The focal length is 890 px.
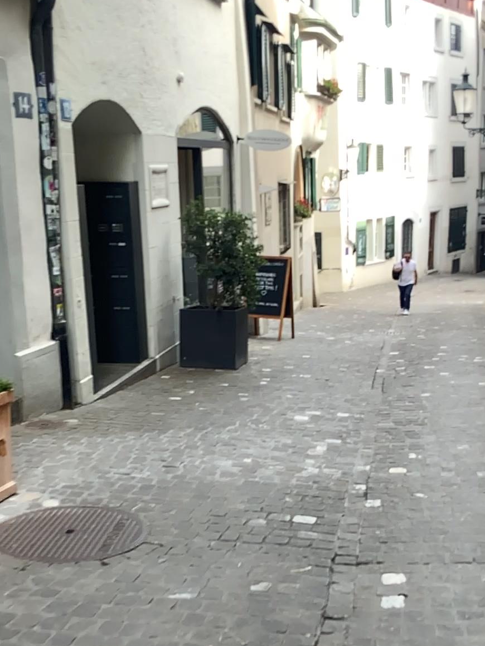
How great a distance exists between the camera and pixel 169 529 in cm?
413

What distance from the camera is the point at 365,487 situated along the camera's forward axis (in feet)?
15.4

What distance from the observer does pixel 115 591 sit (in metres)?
3.42

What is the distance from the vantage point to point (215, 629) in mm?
3092
